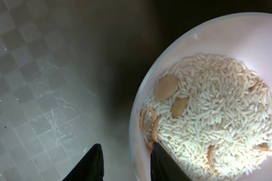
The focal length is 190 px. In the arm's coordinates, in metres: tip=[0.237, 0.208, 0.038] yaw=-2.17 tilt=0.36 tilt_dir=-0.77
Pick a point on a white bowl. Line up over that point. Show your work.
White bowl: at (219, 97)
Spot straight below the gripper: (119, 132)
Gap right in the image ≈ 0.066 m
Gap up in the image ≈ 0.028 m
Image right, in the arm's axes = (cos(yaw), sin(yaw)) = (cos(-2.17), sin(-2.17)) = (-0.564, -0.826)
Image up, in the arm's axes = (-sin(yaw), cos(yaw)) = (0.826, -0.564)
Move = gap right * image right + gap up * image up = 0.066 * (-0.564, -0.826) + 0.028 * (0.826, -0.564) = (-0.014, -0.070) m
Target = tip + move = (0.237, 0.208) + (-0.014, -0.070) = (0.223, 0.138) m
Length of the move = sqrt((-0.014)^2 + (-0.070)^2) = 0.071 m
Lined up before moving (within 0.02 m)? 0.071 >= 0.02, so no
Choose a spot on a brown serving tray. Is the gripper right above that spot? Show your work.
Brown serving tray: at (25, 74)
Spot straight below the gripper: (119, 132)
Gap right in the image ≈ -0.066 m
Gap up in the image ≈ 0.043 m
Image right, in the arm's axes = (cos(yaw), sin(yaw)) = (cos(-2.17), sin(-2.17)) = (-0.564, -0.826)
Image up, in the arm's axes = (-sin(yaw), cos(yaw)) = (0.826, -0.564)
Move = gap right * image right + gap up * image up = -0.066 * (-0.564, -0.826) + 0.043 * (0.826, -0.564) = (0.073, 0.030) m
Target = tip + move = (0.237, 0.208) + (0.073, 0.030) = (0.310, 0.238) m
Length of the move = sqrt(0.073^2 + 0.030^2) = 0.079 m
Lined up (within 0.02 m)? 0.079 >= 0.02, so no
